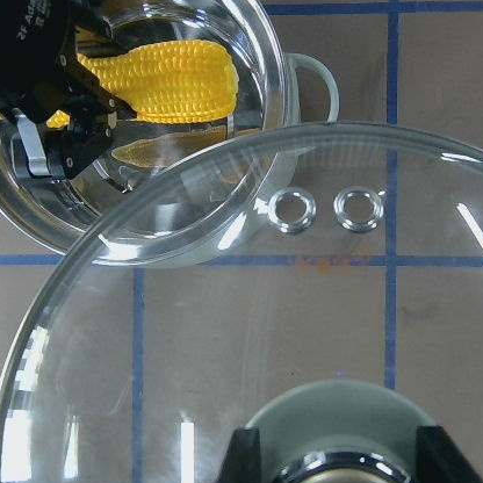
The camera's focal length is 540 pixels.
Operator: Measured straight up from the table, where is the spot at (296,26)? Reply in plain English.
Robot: The spot at (296,26) is 0 mm above the table.
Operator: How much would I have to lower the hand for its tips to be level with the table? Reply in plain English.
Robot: The tool tip's height over the table is 353 mm.
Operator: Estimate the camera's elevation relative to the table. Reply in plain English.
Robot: The camera is 511 mm above the table.
